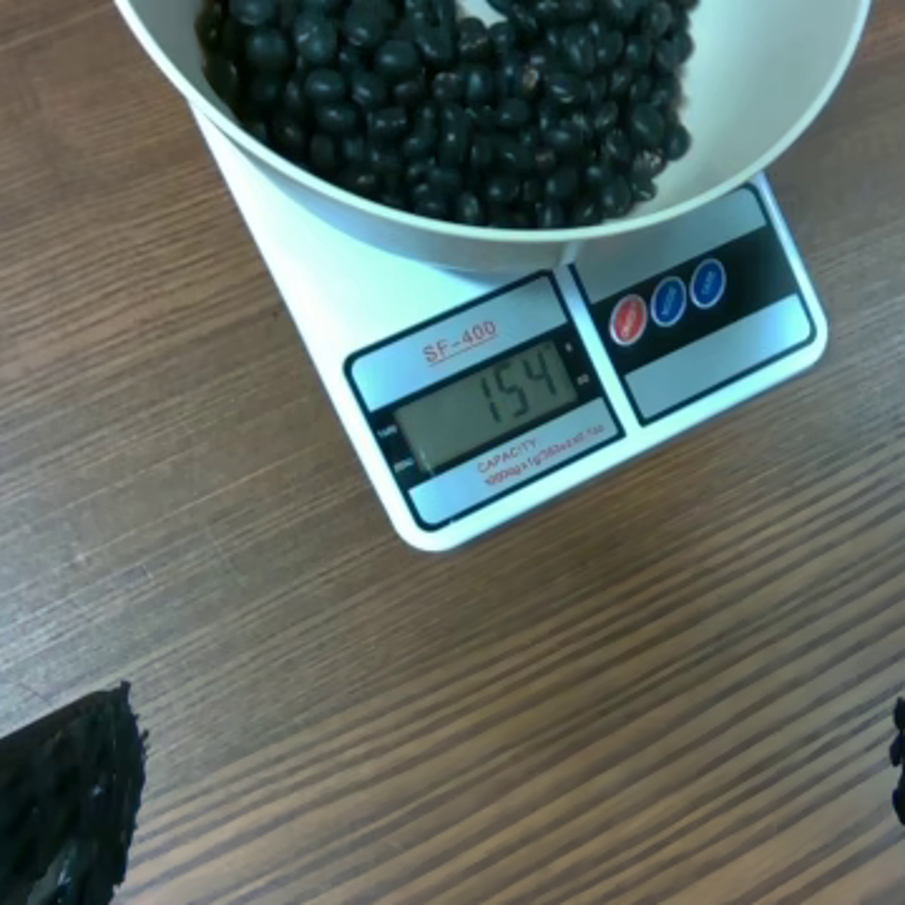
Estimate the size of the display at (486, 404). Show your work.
Actual span ≈ 5.1 cm
Edge pixels: (408, 443), (564, 367)
Span in pixels = √((564 − 408)² + (443 − 367)²) = 174 px
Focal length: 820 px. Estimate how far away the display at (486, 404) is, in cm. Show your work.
Distance = focal length × actual span ÷ span in pixels = 820 × 5.1 ÷ 174 = 24.0 cm
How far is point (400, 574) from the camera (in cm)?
24.8
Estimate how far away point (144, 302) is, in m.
0.244
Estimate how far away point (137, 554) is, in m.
0.236
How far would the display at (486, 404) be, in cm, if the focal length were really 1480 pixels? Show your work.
Distance = focal length × actual span ÷ span in pixels = 1480 × 5.1 ÷ 174 = 43.4 cm
